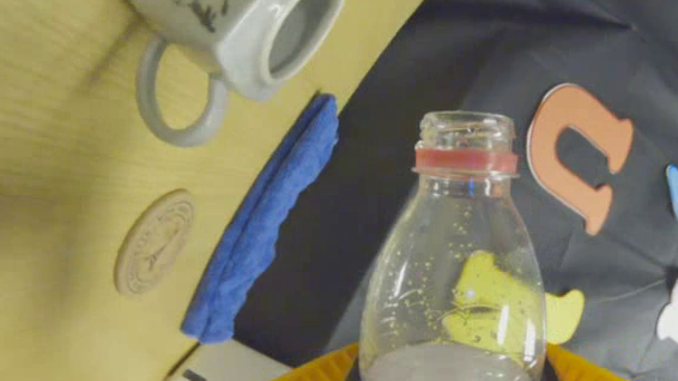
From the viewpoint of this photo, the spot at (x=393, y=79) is 28.2in away.
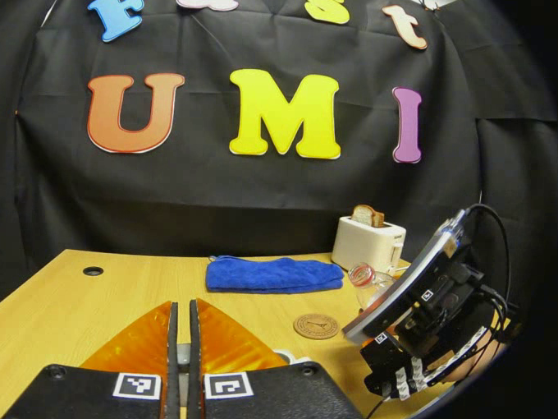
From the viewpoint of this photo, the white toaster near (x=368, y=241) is 26.6in away.
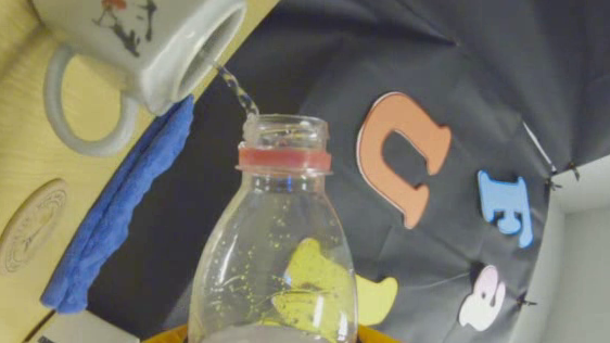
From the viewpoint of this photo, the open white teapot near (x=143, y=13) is 3.1in away.
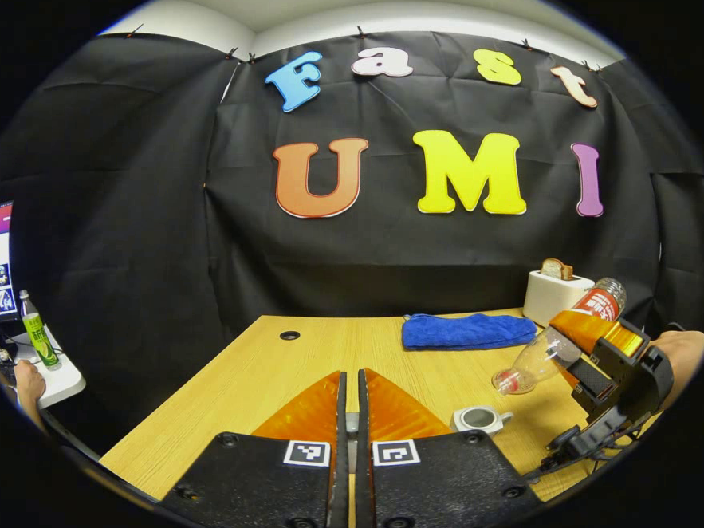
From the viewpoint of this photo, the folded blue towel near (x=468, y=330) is 21.6in away.
